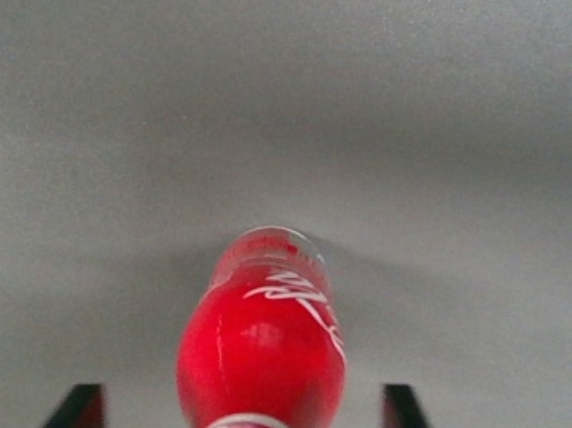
<question>Estimate the camera's range to the point at x=495, y=149. (in cm) A rough figure will do. Digits only.</question>
<answer>29</answer>
<question>closer one? the point at x=134, y=230 / the coke bottle @ x=256, y=364</question>
<answer>coke bottle @ x=256, y=364</answer>
<question>What's farther from the viewpoint: the point at x=223, y=407 or the point at x=471, y=117?</question>
<answer>point at x=471, y=117</answer>
